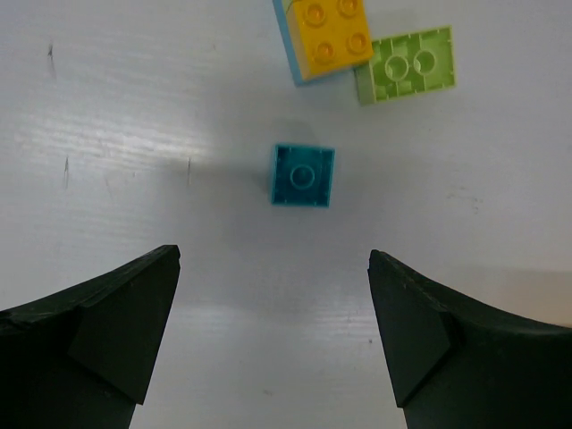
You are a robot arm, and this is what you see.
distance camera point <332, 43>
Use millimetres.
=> 156 mm
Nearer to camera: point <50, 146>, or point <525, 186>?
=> point <50, 146>
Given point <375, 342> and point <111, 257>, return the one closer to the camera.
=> point <111, 257>
